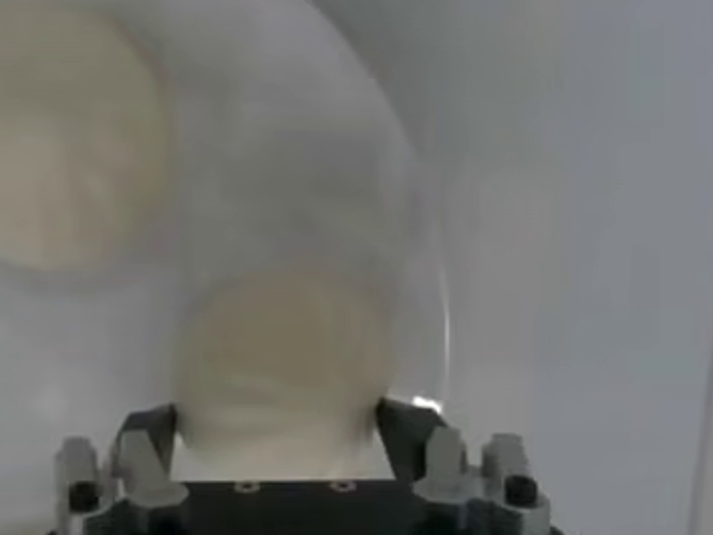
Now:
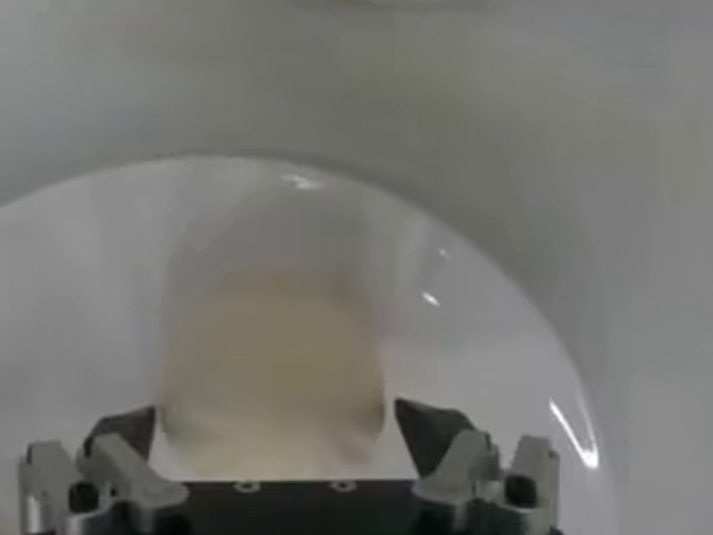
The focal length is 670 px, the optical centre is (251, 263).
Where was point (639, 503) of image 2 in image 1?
[488, 300]
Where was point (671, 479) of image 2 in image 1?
[523, 277]
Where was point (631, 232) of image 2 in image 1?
[479, 6]
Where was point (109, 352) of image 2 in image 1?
out of view
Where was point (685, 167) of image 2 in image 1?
out of view
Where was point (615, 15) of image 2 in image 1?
out of view
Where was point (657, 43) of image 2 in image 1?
out of view
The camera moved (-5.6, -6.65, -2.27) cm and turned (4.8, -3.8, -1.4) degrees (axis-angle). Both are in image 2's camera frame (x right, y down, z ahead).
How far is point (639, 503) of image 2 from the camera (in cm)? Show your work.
Match in image 1: (488, 300)
Lens distortion: small
With the camera's turn undone = (488, 300) rotated by (-4.8, 3.8, 1.4) degrees = (540, 365)
Parallax in y = 365 - 503 = -138 px
Pixels from centre = 365 - 263 = 102 px
Depth = (focal length * move down - pixels from centre * move ahead) / parallax = (670 * (-6.65) - 102 * (-2.27)) / (-138) = (-4455.5 - (-231.54)) / (-138) = -4223.96 / (-138) = 30.6 cm
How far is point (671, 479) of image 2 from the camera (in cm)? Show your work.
Match in image 1: (523, 277)
Lens distortion: small
With the camera's turn undone = (523, 277) rotated by (-4.8, 3.8, 1.4) degrees = (577, 342)
Parallax in y = 342 - 479 = -137 px
Pixels from centre = 342 - 263 = 79 px
Depth = (focal length * move down - pixels from centre * move ahead) / parallax = (670 * (-6.65) - 79 * (-2.27)) / (-137) = (-4455.5 - (-179.33)) / (-137) = -4276.17 / (-137) = 31.2 cm
